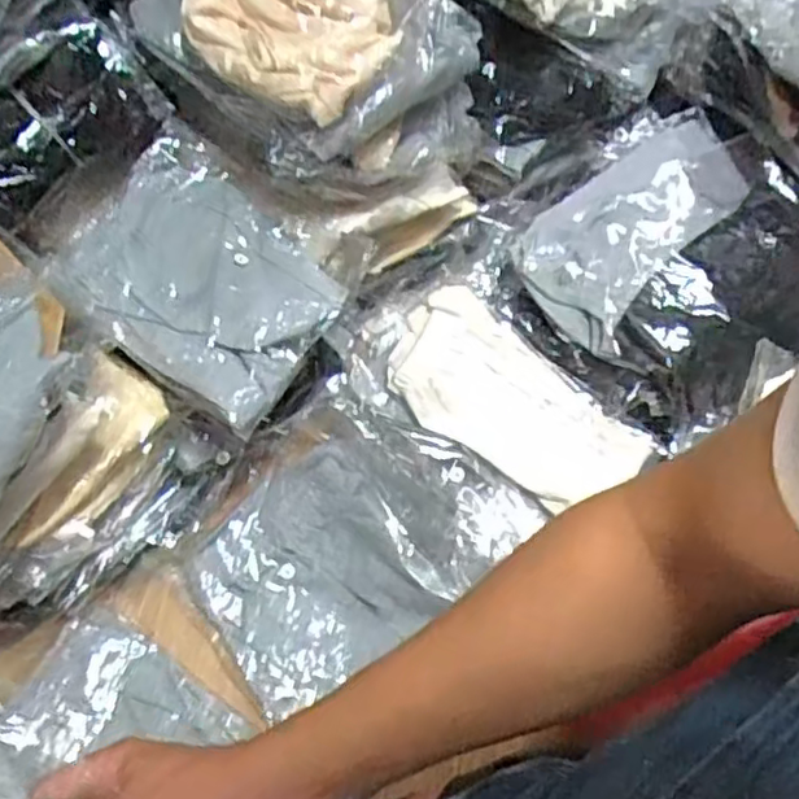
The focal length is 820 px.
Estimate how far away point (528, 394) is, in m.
0.725
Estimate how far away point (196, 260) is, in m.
0.680
